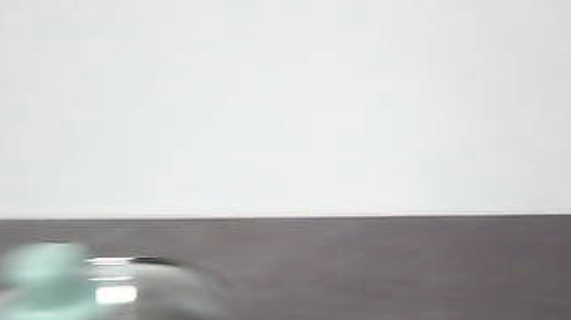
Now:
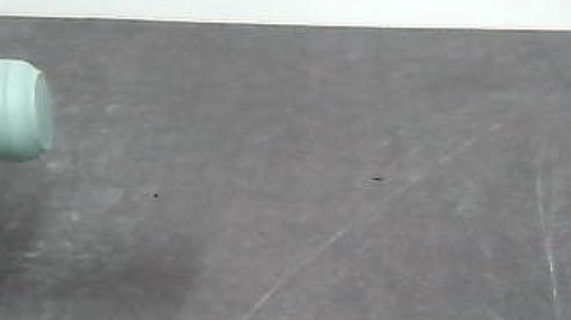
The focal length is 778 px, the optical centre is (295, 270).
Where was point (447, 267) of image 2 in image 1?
out of view
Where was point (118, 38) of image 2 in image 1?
[425, 237]
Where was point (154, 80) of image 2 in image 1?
[461, 283]
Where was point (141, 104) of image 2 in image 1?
[451, 311]
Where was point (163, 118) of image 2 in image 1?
out of view
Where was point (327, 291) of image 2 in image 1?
out of view
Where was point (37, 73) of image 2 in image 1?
out of view
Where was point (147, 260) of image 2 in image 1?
out of view
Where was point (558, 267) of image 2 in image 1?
out of view
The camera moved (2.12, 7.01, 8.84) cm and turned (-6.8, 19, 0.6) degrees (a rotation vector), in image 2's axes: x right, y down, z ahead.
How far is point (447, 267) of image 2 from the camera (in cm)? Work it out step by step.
In image 1: out of view, so can't triangulate
Estimated depth ≈ 37.5 cm
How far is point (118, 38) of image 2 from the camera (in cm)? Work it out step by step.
In image 1: (425, 237)
Lens distortion: small
Without the rotation = (425, 237) rotated by (6.8, -19, -0.6) degrees = (163, 143)
Disparity in y = 143 - 38 = 105 px
Pixels from centre = 143 - 270 = -127 px
Depth = (focal length · move down - pixels from centre · move ahead) / disparity = (778 · 7.01 - (-127) · 8.84) / 105 = (5453.78 - (-1122.68)) / 105 = 6576.46 / 105 = 62.6 cm
